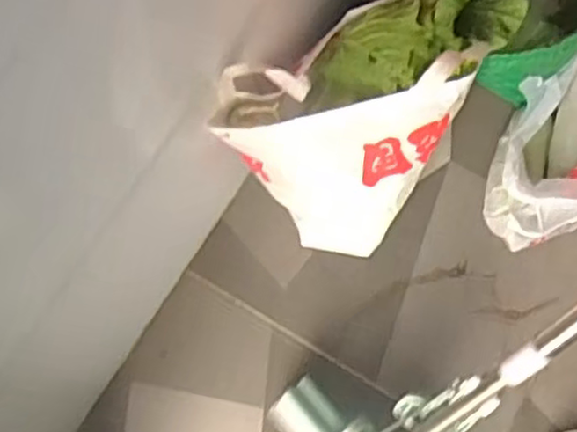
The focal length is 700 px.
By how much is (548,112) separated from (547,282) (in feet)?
0.93

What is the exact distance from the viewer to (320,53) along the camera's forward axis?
3.481 feet

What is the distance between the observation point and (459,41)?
2.906 feet

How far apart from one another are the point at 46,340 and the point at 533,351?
0.78m

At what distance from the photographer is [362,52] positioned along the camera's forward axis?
0.99 metres

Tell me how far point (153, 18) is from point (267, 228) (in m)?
0.38

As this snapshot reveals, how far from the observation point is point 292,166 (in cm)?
104.3

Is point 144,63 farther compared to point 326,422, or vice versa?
point 144,63

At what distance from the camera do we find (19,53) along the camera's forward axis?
112.9cm

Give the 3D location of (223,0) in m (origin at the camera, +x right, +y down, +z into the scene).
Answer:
(-0.098, -0.335, 1.129)

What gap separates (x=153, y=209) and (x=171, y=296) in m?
0.15

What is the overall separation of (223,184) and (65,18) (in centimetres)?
34.7

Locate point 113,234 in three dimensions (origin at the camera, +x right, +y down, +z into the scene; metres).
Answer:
(-0.279, 0.031, 1.177)

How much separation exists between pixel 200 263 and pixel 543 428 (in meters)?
0.63

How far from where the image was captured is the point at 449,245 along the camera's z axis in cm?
117.8

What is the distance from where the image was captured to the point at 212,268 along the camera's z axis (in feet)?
4.01

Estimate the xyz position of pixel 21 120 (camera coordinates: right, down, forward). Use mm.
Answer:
(-414, -149, 1171)

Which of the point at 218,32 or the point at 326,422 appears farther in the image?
the point at 218,32

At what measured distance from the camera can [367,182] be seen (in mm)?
1031

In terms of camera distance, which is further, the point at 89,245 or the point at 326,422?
the point at 89,245

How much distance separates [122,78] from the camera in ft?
3.90
